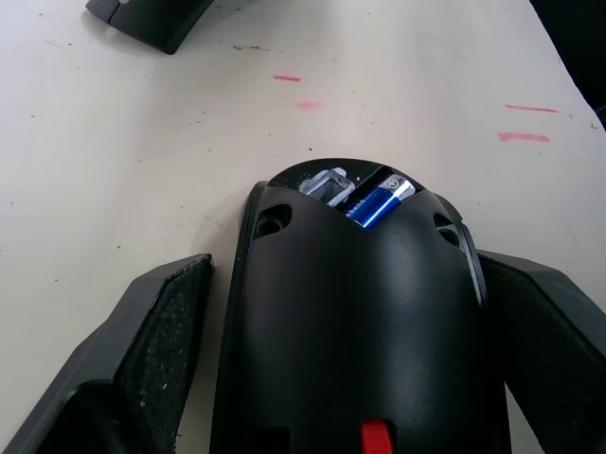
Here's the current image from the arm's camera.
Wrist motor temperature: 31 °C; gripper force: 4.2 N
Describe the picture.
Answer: A rounded black device with an open compartment sits between dark gripper fingers over a pale, marked surface, with a blue battery visible inside.
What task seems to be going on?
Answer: Handling a battery-powered device
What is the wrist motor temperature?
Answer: The wrist motor temperature is 31 °C.
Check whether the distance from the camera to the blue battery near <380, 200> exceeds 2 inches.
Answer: yes
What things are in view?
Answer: There is a black device, a blue battery, a small metallic piece, another black object, dark gripper fingers and a pale surface with red marks.
